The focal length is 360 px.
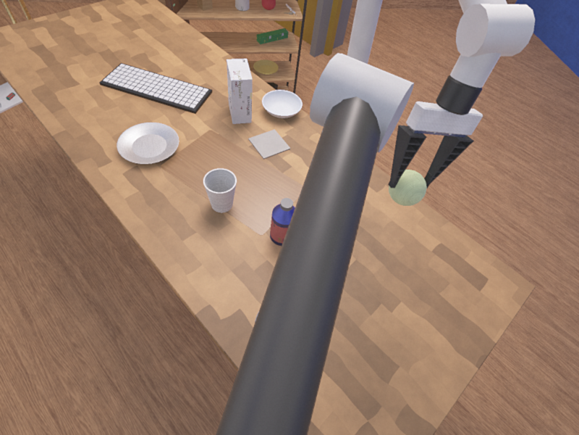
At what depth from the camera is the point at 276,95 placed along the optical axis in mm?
1277

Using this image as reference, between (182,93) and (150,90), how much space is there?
0.360 feet

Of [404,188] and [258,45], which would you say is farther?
[258,45]

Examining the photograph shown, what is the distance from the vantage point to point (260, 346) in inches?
9.00

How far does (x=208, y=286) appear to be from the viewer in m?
0.866

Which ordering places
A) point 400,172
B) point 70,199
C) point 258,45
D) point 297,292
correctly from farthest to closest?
point 258,45 → point 70,199 → point 400,172 → point 297,292

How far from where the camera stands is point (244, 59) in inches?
44.67

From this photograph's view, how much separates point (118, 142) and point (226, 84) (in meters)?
0.454

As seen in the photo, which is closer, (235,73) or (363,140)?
(363,140)

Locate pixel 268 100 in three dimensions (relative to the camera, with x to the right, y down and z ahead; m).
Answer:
(-0.072, -0.408, 1.264)

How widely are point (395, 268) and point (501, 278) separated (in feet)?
0.938

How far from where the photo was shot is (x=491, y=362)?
1.526 metres

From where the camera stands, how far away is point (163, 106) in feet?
3.995

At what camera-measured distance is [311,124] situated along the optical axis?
124.0 cm

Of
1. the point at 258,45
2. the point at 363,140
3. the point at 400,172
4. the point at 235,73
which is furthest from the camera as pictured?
the point at 258,45

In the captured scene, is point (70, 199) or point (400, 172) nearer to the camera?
point (400, 172)

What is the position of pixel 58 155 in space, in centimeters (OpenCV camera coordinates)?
(-123.6, -33.2, 194.3)

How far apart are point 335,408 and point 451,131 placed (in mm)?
576

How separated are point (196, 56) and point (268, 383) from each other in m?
1.431

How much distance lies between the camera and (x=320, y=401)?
0.745 m

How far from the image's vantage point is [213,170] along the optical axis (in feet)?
3.106

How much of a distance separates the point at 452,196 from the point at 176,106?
156.9cm

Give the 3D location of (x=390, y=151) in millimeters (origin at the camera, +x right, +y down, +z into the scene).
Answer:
(618, -405, 2218)
